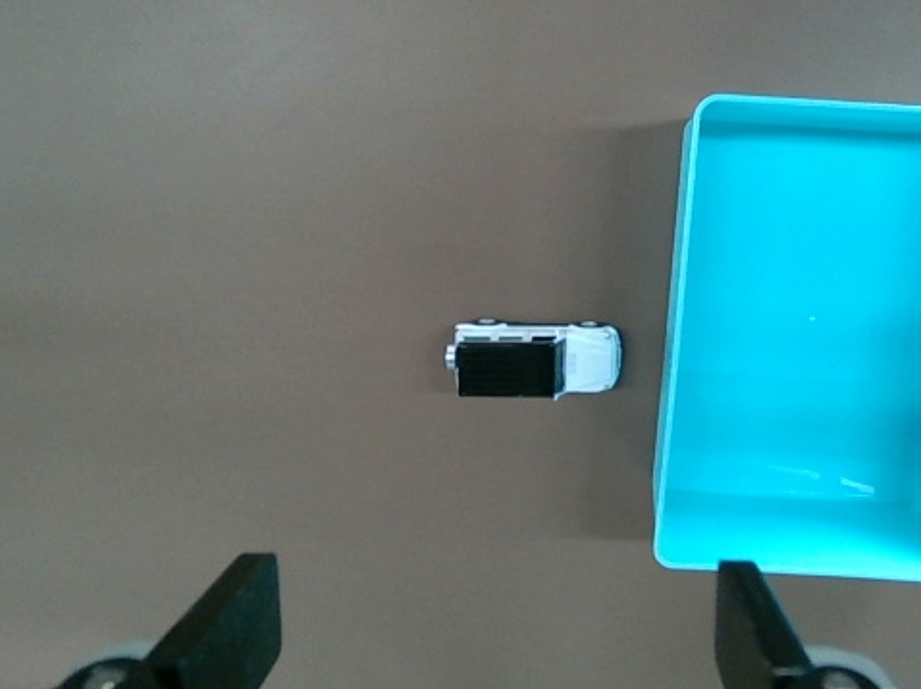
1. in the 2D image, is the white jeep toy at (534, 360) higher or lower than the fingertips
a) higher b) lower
a)
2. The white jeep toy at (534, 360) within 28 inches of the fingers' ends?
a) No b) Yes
b)
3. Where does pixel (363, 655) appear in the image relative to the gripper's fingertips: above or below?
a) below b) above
a)
